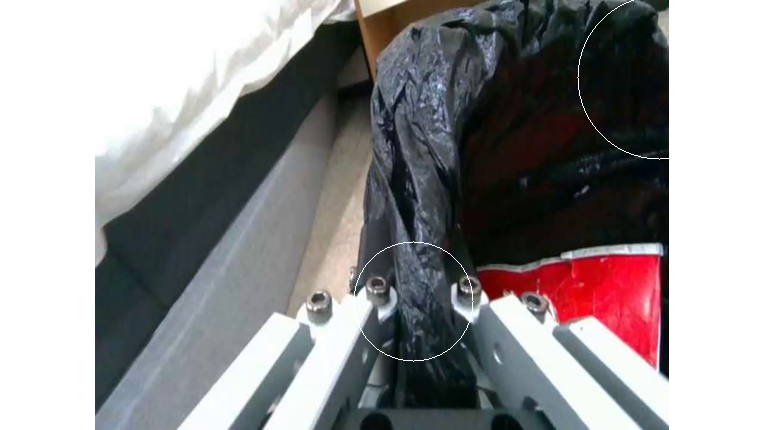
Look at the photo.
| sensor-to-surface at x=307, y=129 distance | 76 cm |
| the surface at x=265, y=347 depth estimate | 8 cm |
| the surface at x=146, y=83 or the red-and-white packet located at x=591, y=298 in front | The red-and-white packet located at x=591, y=298 |
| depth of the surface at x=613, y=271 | 20 cm |
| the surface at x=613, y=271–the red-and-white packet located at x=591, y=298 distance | 2 cm |
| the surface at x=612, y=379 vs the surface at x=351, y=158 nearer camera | The surface at x=612, y=379 |
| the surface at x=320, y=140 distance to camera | 87 cm |
